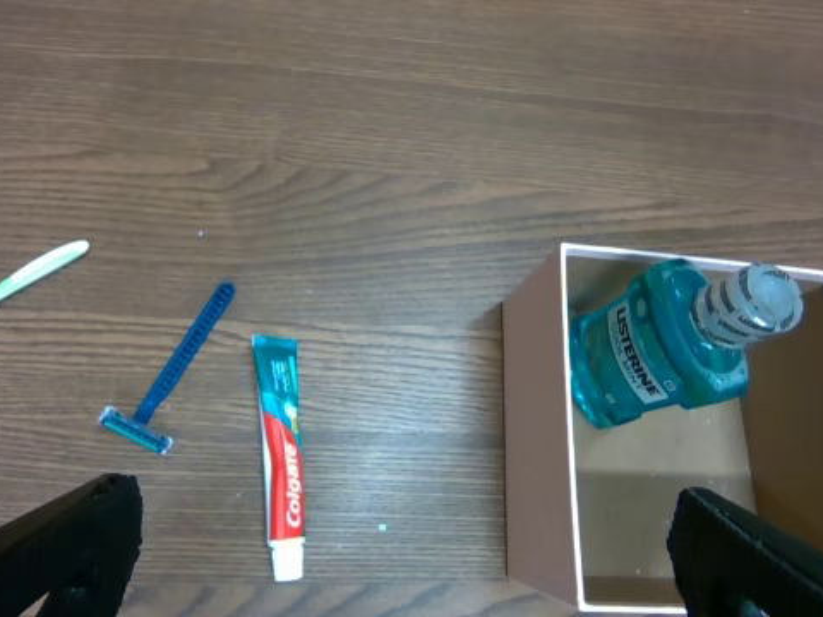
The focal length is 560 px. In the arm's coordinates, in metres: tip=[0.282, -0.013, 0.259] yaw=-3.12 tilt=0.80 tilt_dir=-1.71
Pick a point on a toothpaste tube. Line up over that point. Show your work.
Toothpaste tube: at (273, 350)
Where the gripper would land: (329, 503)
Error right in the picture ≈ -0.041 m
Error up in the picture ≈ 0.093 m
Picture right, in the arm's axes = (cos(yaw), sin(yaw)) = (cos(-3.12), sin(-3.12)) = (-1.000, -0.022)
Picture up, in the arm's axes = (-sin(yaw), cos(yaw)) = (0.022, -1.000)
Move = error right × picture right + error up × picture up = -0.041 × (-1.000, -0.022) + 0.093 × (0.022, -1.000) = (0.043, -0.092) m
New position = tip + move = (0.282, -0.013) + (0.043, -0.092) = (0.325, -0.105) m
Distance to move = √(0.043² + (-0.092)²) = 0.102 m
Lined up before moving (within 0.02 m)? 0.102 ≥ 0.02, so no
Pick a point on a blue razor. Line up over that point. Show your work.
Blue razor: at (124, 425)
Where the gripper would land: (329, 503)
Error right in the picture ≈ -0.125 m
Error up in the picture ≈ 0.044 m
Picture right, in the arm's axes = (cos(yaw), sin(yaw)) = (cos(-3.12), sin(-3.12)) = (-1.000, -0.022)
Picture up, in the arm's axes = (-sin(yaw), cos(yaw)) = (0.022, -1.000)
Move = error right × picture right + error up × picture up = -0.125 × (-1.000, -0.022) + 0.044 × (0.022, -1.000) = (0.126, -0.041) m
New position = tip + move = (0.282, -0.013) + (0.126, -0.041) = (0.408, -0.054) m
Distance to move = √(0.126² + (-0.041)²) = 0.133 m
Lined up before moving (within 0.02 m)? 0.133 ≥ 0.02, so no
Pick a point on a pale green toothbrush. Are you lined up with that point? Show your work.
Pale green toothbrush: at (60, 257)
Where the gripper would land: (329, 503)
Error right in the picture ≈ -0.183 m
Error up in the picture ≈ 0.151 m
Picture right, in the arm's axes = (cos(yaw), sin(yaw)) = (cos(-3.12), sin(-3.12)) = (-1.000, -0.022)
Picture up, in the arm's axes = (-sin(yaw), cos(yaw)) = (0.022, -1.000)
Move = error right × picture right + error up × picture up = -0.183 × (-1.000, -0.022) + 0.151 × (0.022, -1.000) = (0.186, -0.147) m
New position = tip + move = (0.282, -0.013) + (0.186, -0.147) = (0.468, -0.160) m
Distance to move = √(0.186² + (-0.147)²) = 0.237 m
Lined up (within 0.02 m)? 0.237 ≥ 0.02, so no
